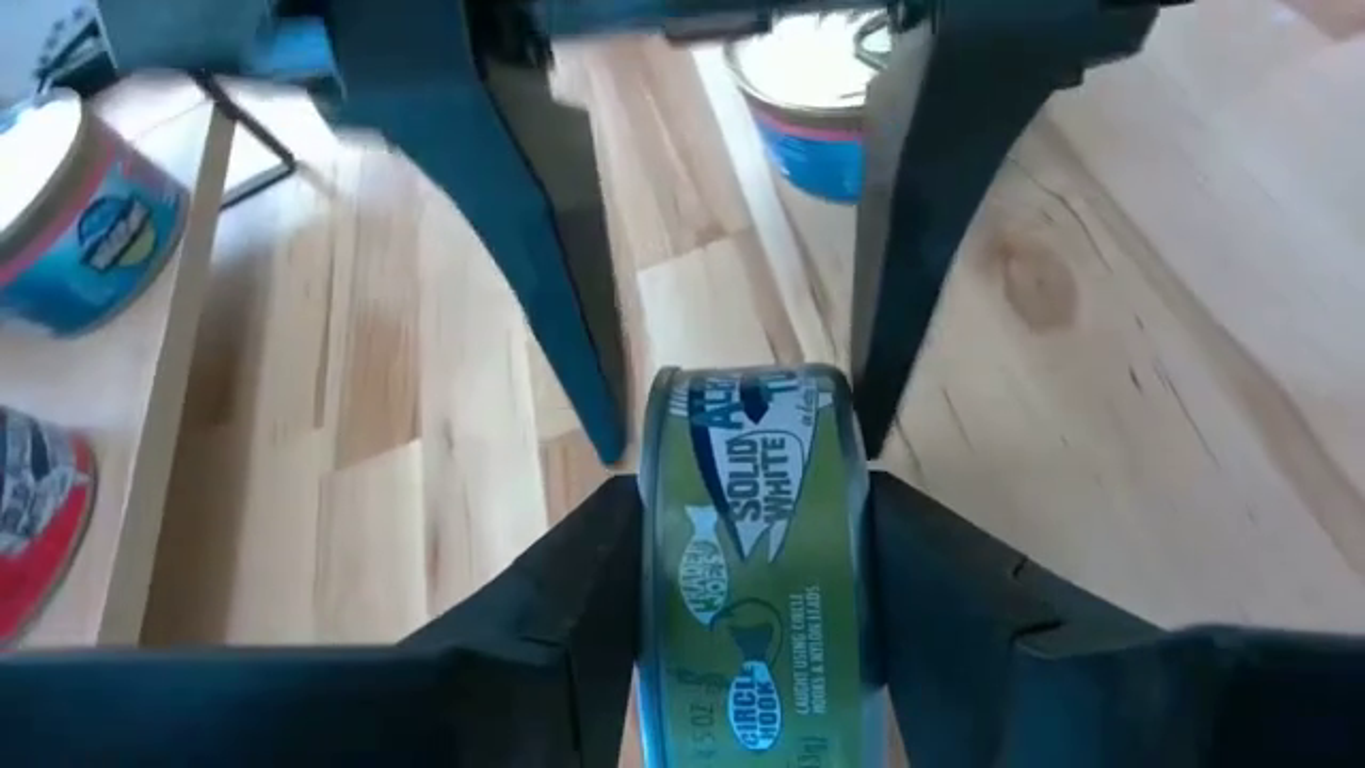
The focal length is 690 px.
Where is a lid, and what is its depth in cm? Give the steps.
Location: (798, 65)
Edges: (732, 66), (862, 60)
Apparent span = sqrt((862 - 732)^2 + (66 - 60)^2) = 130 px
Actual span: about 3.8 cm
Distance = focal length * actual span / apparent span = 690 * 3.8 / 130 = 20.2 cm
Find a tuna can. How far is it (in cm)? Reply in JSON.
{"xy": [760, 685], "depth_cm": 9.3}
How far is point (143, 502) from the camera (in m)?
0.215
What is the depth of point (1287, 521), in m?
0.146
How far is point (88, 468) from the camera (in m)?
0.216
